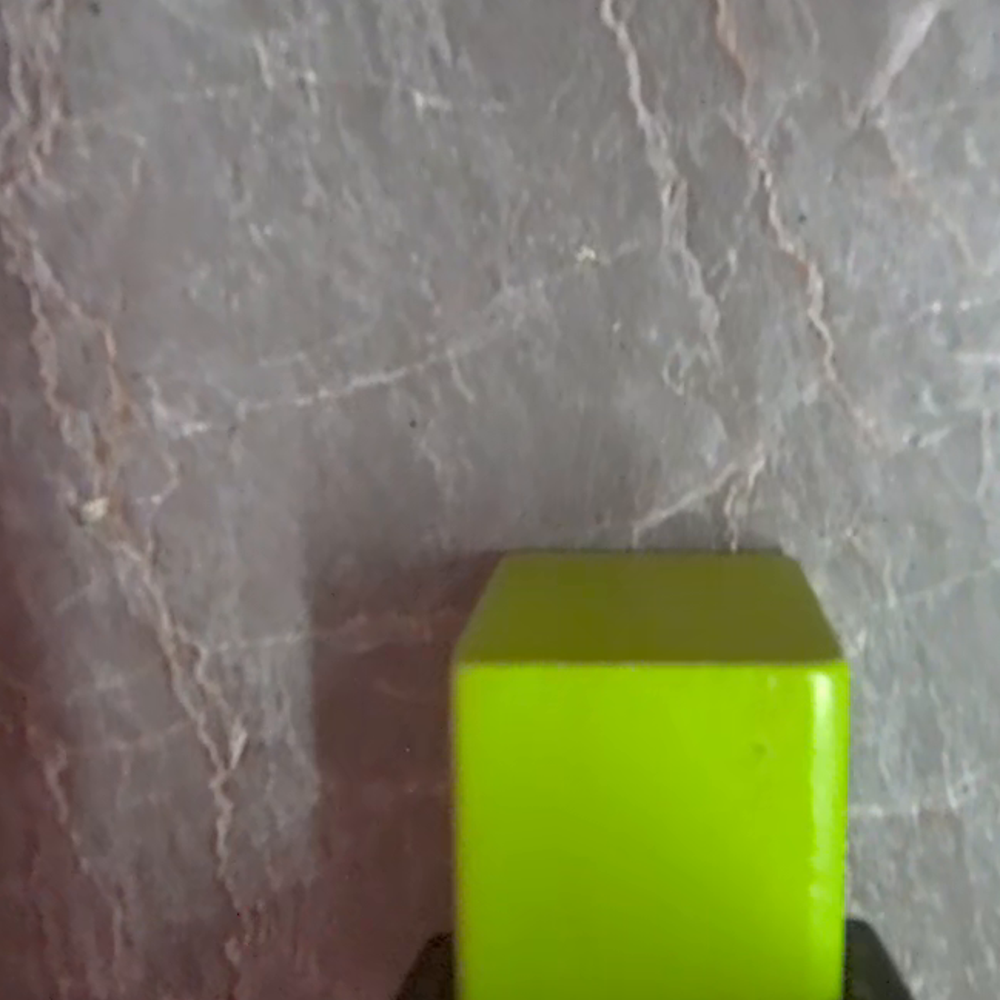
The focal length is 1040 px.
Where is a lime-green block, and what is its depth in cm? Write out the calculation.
Location: (651, 686)
Edge pixels: (456, 939), (842, 939)
Size in pixels = 842 - 456 = 386 px
Physical size ~ 2.9 cm
Depth = focal length * physical size / size in pixels = 1040 * 2.9 / 386 = 7.8 cm
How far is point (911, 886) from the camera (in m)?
0.109
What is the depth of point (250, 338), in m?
0.103
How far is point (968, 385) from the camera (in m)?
0.102
